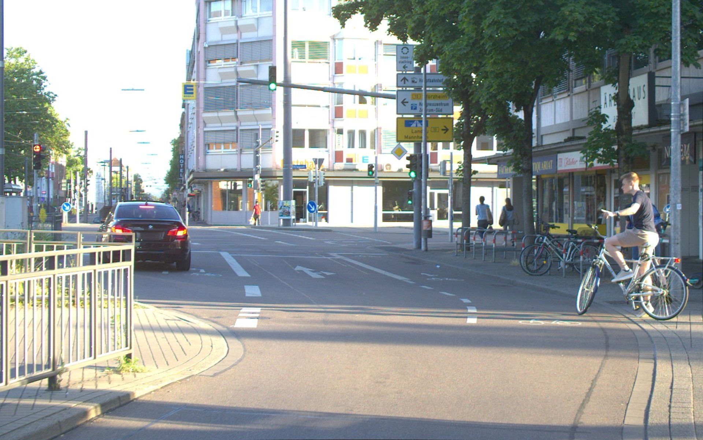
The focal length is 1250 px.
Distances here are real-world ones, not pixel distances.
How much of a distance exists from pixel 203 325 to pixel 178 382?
4.69 metres

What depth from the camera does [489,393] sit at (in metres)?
9.80

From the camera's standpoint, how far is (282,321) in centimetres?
1517

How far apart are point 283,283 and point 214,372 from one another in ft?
42.8

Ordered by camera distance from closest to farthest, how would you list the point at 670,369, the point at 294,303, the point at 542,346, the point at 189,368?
the point at 189,368
the point at 670,369
the point at 542,346
the point at 294,303

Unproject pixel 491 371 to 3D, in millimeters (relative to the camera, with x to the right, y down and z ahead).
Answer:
(1244, 1356, 11000)

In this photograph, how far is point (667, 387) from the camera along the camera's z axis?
10.3 metres

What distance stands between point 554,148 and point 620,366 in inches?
1058

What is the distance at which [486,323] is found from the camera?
606 inches

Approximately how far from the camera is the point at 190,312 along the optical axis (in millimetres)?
16035

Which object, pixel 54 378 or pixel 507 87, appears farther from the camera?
pixel 507 87

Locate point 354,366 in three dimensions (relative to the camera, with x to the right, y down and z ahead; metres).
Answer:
(0.05, 1.32, 11.11)

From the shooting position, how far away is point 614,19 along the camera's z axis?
21.0 metres

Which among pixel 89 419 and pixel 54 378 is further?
pixel 54 378

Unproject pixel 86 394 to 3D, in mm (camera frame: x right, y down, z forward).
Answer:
(-1845, 1247, 8821)

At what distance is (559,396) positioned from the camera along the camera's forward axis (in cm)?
976

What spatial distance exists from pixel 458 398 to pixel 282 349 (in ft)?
10.4

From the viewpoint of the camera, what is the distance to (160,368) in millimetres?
10430

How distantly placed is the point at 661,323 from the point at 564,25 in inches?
294

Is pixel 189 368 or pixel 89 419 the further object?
pixel 189 368

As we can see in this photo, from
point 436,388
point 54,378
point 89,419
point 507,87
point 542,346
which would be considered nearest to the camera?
point 89,419

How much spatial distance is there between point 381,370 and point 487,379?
3.06ft

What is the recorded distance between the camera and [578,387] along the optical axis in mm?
10254
